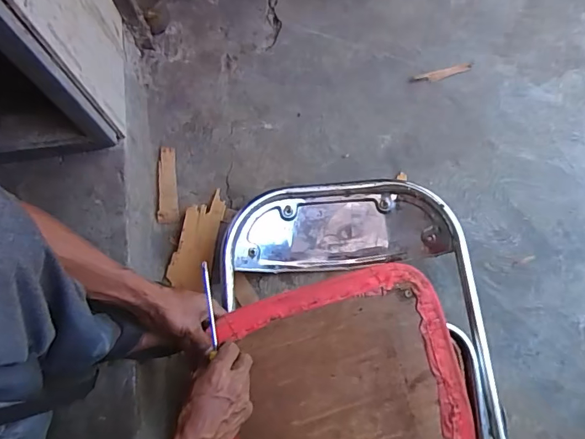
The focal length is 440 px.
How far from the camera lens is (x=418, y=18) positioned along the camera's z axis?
38.35 inches

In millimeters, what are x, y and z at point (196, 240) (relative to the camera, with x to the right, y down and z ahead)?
(-176, 39, 803)

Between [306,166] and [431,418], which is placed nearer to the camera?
[431,418]

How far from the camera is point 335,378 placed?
632 mm

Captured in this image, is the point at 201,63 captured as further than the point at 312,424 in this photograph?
Yes

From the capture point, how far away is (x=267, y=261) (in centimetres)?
77.3

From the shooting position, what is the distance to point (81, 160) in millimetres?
706

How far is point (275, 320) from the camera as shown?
2.085 feet

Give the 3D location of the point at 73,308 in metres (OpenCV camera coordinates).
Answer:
(-0.206, 0.084, 0.411)

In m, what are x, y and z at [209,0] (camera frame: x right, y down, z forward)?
(-0.180, -0.478, 0.955)

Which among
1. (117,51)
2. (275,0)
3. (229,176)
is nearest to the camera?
(117,51)

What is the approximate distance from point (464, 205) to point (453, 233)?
0.113m

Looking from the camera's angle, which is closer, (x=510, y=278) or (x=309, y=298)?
(x=309, y=298)

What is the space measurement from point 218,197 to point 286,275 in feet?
0.647

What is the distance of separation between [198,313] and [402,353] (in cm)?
30.6

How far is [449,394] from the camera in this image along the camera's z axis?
66.3cm

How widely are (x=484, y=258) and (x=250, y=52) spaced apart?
62.4 cm

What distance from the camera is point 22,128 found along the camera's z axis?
693mm

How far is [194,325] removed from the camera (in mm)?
589

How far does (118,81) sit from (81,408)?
50.7cm

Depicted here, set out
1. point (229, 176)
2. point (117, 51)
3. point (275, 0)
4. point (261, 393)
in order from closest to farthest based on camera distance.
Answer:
point (261, 393) → point (117, 51) → point (229, 176) → point (275, 0)

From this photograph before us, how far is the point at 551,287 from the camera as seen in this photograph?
79.7 centimetres

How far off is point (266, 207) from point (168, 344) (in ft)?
0.903
